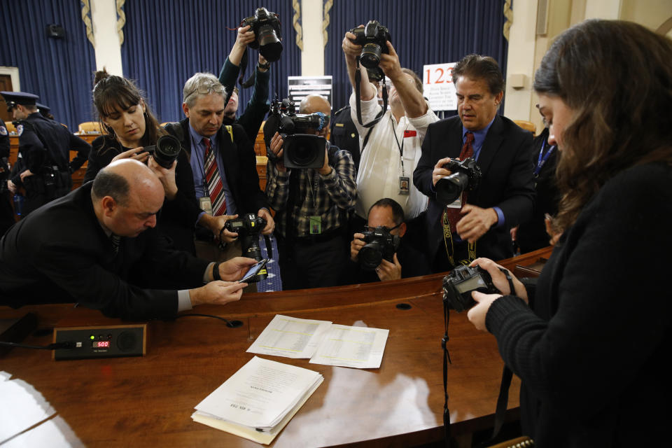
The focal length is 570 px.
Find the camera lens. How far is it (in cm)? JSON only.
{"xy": [304, 151], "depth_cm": 195.0}
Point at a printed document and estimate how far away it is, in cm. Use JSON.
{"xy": [260, 394], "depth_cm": 121.9}
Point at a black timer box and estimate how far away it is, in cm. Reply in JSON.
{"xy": [101, 341], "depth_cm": 136.4}
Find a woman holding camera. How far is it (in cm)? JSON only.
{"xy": [130, 144], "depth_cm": 187.4}
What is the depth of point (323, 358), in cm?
136.0
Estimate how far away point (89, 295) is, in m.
1.412
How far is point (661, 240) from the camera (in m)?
0.830
